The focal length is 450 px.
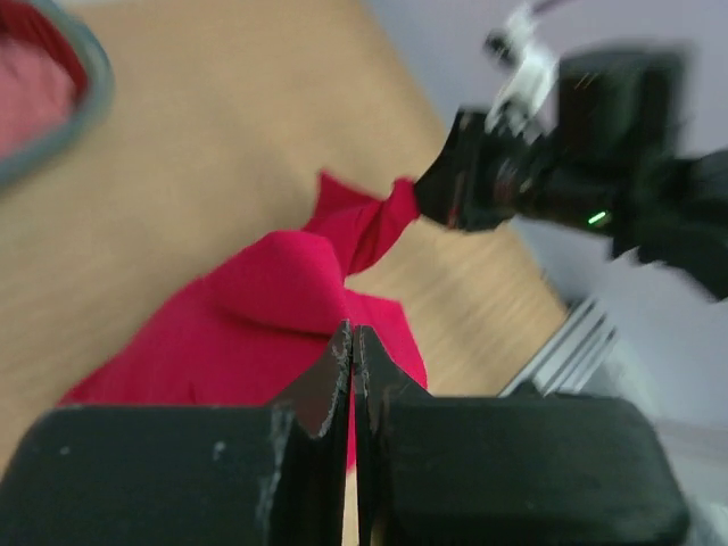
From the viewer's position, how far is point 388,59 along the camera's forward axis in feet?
2.46

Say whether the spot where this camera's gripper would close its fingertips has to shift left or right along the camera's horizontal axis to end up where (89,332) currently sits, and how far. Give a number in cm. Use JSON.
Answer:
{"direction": "left", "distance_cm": 27.1}

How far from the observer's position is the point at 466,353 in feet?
2.08

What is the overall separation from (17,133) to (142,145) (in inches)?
4.77

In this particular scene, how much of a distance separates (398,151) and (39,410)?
55.3 centimetres

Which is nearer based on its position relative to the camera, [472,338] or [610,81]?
[610,81]

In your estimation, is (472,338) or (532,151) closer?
(532,151)

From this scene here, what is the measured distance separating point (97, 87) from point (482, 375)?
57.8 cm

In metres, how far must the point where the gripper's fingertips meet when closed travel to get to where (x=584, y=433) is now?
0.12

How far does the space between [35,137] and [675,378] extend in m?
0.91

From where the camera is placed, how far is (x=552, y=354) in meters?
0.70

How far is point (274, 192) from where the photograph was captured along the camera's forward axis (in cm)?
57.7

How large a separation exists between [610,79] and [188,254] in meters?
0.43

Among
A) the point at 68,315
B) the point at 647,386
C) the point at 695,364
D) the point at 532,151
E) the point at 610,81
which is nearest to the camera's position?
the point at 610,81

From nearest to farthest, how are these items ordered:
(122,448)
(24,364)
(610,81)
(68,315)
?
(122,448) < (610,81) < (24,364) < (68,315)

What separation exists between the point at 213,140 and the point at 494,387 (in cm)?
50.5

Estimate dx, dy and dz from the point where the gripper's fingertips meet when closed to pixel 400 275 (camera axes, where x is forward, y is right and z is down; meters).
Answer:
(0.475, 0.053, -0.018)

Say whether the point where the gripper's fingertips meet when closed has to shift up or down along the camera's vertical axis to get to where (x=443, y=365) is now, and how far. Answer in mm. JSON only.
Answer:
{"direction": "down", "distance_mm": 105}

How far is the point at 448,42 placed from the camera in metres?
0.71

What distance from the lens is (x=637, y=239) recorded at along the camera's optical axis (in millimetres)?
270

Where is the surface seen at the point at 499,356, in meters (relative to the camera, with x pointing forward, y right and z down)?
(0.657, 0.198, 0.119)

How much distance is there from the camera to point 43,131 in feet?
1.41

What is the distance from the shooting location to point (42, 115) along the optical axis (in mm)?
432

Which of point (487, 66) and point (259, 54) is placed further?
point (487, 66)

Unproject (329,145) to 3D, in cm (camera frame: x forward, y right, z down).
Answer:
(63.9, -5.1, -18.7)

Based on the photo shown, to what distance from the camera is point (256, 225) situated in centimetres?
55.2

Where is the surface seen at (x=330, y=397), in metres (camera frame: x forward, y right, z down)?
(0.083, -0.006, 0.023)
